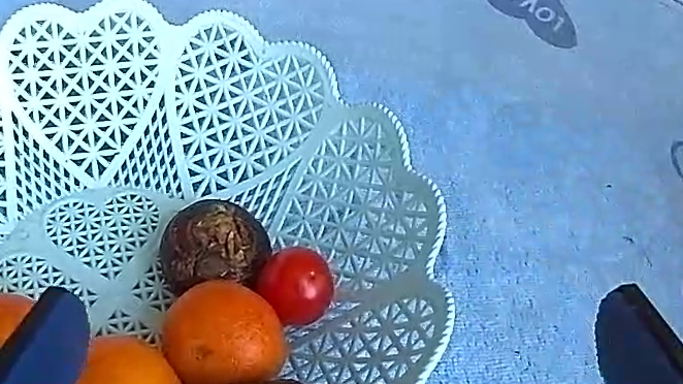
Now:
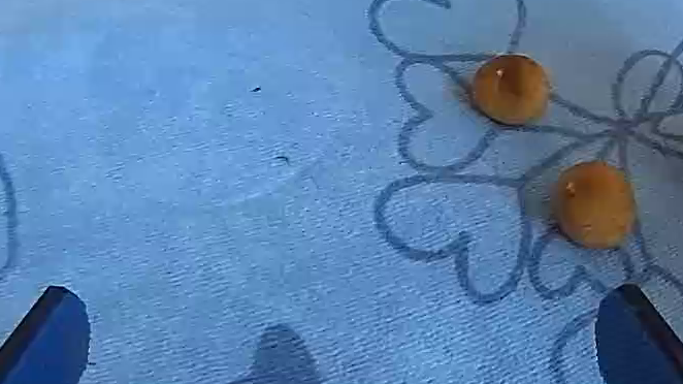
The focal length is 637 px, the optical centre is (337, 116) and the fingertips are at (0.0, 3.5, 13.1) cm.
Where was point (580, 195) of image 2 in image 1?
out of view
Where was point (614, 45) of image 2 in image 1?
out of view
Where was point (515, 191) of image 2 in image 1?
out of view
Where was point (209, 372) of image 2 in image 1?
[595, 370]
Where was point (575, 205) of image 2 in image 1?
out of view
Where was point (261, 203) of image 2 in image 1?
[617, 266]
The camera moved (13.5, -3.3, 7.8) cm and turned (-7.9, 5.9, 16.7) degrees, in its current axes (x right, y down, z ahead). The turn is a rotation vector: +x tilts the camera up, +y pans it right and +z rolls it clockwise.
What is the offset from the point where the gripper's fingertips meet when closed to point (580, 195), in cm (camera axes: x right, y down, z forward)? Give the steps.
Same point in image 1: out of view, so can't triangulate
Estimated depth ≈ 18.7 cm
Right of the camera ≈ 7.6 cm
Down from the camera ≈ 2.5 cm
Offset = (right, down, depth) − fingertips = (7.6, 2.5, 18.7) − (0.0, 3.5, 13.1) = (7.6, -1.0, 5.6) cm
Between the fingers? no
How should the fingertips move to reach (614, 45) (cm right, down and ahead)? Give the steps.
Same point in image 1: out of view, so can't triangulate
Estimated depth ≈ 26.2 cm
Right of the camera ≈ 12.3 cm
Down from the camera ≈ -3.1 cm
Offset = (right, down, depth) − fingertips = (12.3, -3.1, 26.2) − (0.0, 3.5, 13.1) = (12.3, -6.6, 13.1) cm
Between the fingers? no
